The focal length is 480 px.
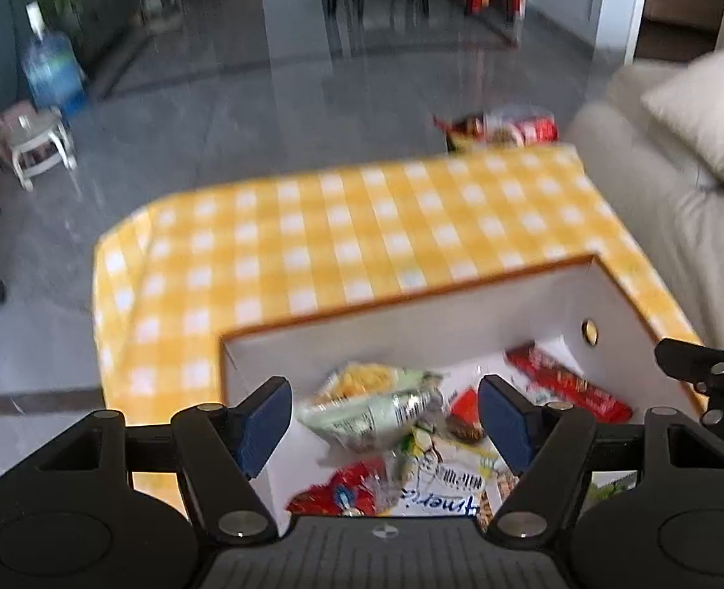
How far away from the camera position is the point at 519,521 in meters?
0.062

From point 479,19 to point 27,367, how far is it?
269.4cm

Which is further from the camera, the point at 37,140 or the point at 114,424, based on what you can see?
the point at 37,140

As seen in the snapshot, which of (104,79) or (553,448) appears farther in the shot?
(104,79)

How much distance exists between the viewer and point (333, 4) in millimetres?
2488

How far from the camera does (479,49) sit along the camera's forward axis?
2020 millimetres

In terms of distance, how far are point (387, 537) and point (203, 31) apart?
9.973 feet

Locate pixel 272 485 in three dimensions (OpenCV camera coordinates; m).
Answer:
(-0.071, 0.149, 0.348)

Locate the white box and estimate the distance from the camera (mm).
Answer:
(433, 319), 350 mm

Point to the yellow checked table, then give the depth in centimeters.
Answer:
(319, 229), 54.4 centimeters

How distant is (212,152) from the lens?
146.8 centimetres

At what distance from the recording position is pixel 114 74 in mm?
2103

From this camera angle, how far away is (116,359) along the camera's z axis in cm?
53.6

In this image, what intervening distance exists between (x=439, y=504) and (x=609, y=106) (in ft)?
2.740

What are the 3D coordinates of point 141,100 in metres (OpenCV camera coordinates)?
(-0.986, -0.842, 1.819)

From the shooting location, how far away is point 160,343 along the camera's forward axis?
44.4cm

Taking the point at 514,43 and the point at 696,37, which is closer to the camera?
the point at 514,43

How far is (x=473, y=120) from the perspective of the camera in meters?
1.038

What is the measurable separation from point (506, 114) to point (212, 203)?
2.317 feet
